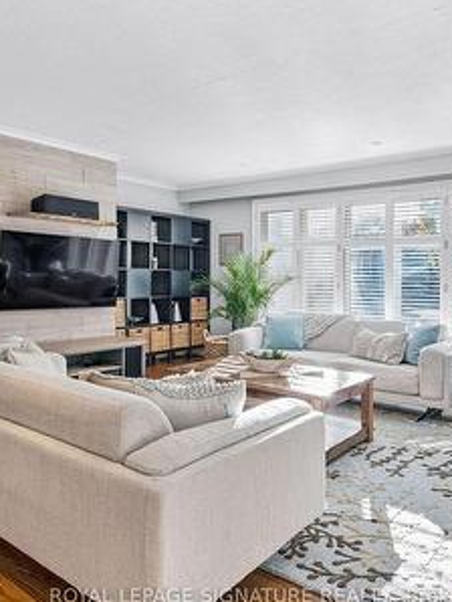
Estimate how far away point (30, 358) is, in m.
2.671
